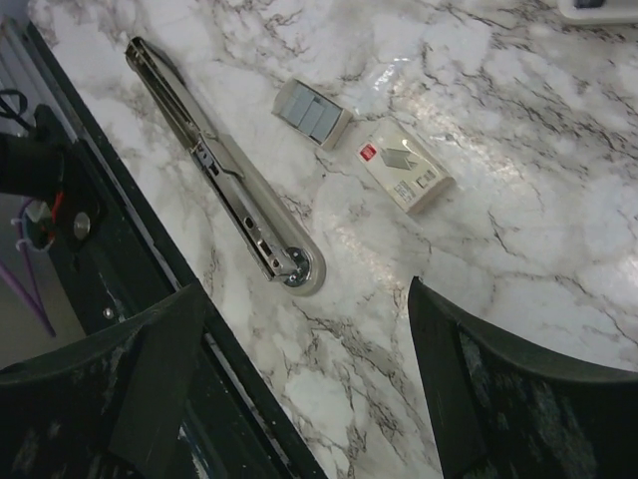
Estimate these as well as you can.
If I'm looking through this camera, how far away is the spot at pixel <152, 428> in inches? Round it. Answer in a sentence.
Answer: In camera coordinates, the spot at pixel <152, 428> has a depth of 4 inches.
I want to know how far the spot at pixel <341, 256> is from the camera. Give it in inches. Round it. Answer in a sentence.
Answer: The picture puts the spot at pixel <341, 256> at a depth of 11 inches.
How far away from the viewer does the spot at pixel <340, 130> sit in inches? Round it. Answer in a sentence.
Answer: Measured from the camera, the spot at pixel <340, 130> is 11 inches away.
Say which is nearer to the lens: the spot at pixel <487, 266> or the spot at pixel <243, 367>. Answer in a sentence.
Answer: Of the spot at pixel <487, 266> and the spot at pixel <243, 367>, nearest the camera position is the spot at pixel <487, 266>.
